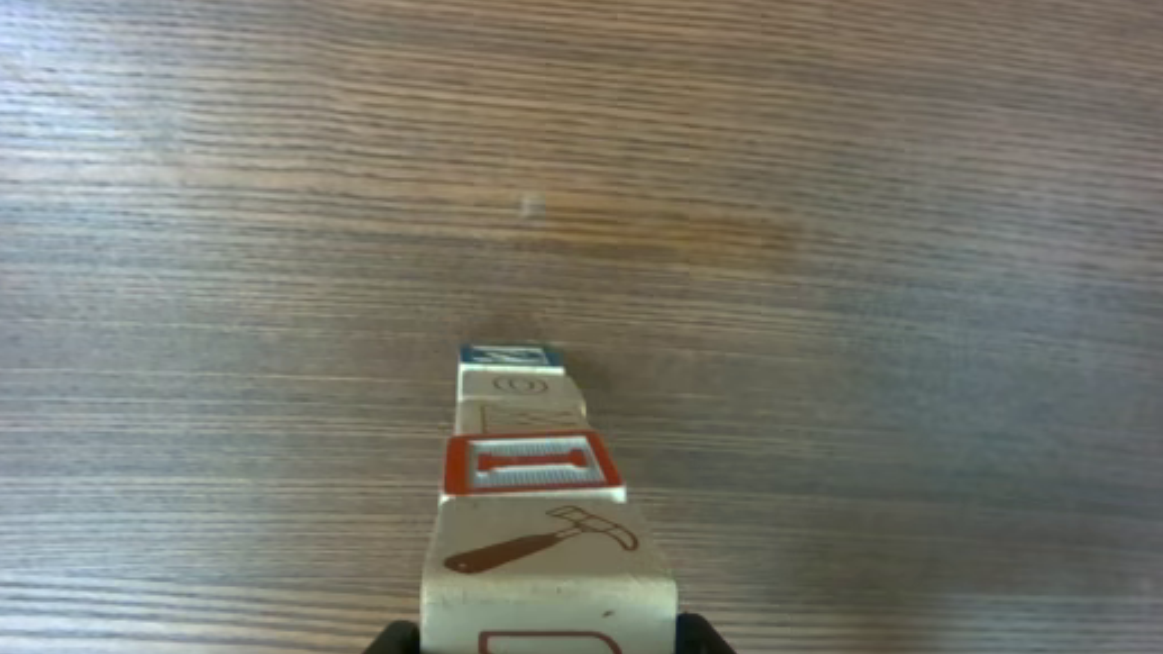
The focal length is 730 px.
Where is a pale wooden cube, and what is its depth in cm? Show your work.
Pixel: (548, 587)
Opposite edges: (423, 648), (672, 648)
Size in pixels = 672 − 423 = 249 px
Actual size ≈ 3.0 cm
Depth = focal length × actual size / size in pixels = 730 × 3.0 / 249 = 8.8 cm
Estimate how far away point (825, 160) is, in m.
0.22
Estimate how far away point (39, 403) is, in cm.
22.0
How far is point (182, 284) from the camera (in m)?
0.21
